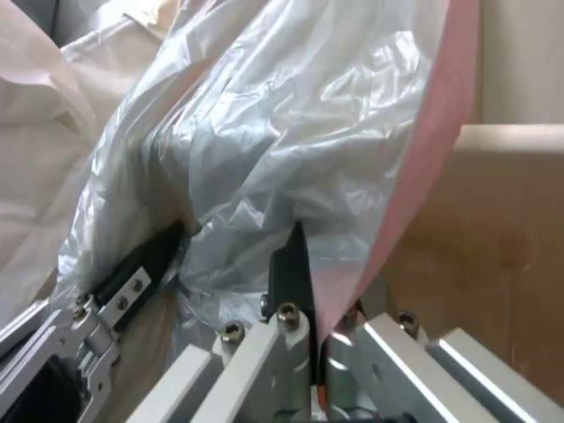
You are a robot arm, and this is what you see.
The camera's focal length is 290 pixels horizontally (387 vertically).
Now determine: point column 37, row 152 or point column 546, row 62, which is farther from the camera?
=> Point column 546, row 62
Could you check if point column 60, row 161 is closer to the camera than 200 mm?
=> No
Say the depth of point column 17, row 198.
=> 293 mm
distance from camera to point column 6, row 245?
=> 299 mm
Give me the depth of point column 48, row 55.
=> 294 mm
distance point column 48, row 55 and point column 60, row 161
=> 83 mm
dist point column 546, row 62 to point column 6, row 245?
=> 747 mm
